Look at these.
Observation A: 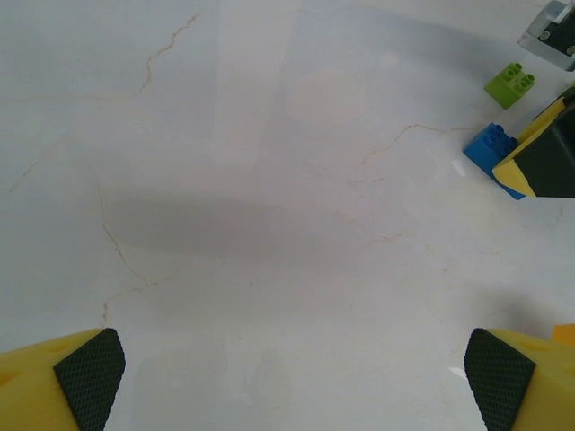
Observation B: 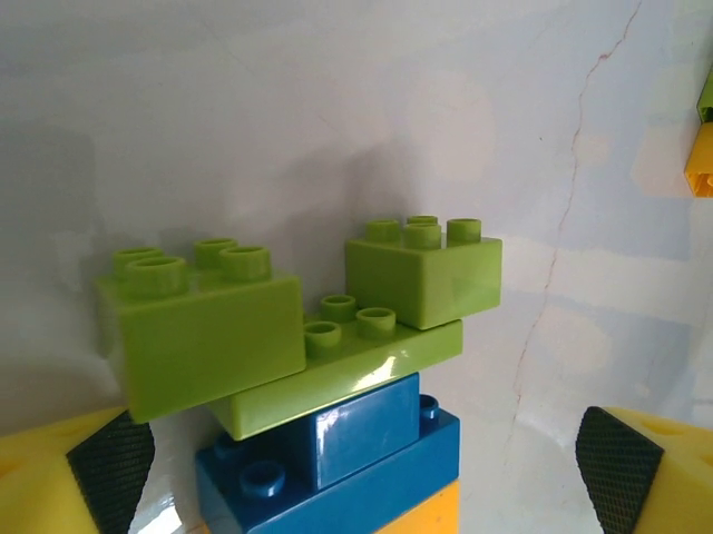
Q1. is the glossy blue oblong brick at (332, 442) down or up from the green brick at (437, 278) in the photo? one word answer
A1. down

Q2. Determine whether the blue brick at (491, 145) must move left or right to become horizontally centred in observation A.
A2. left

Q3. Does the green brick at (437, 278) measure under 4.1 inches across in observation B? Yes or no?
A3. yes

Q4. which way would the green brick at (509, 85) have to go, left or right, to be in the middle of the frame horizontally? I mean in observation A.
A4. left

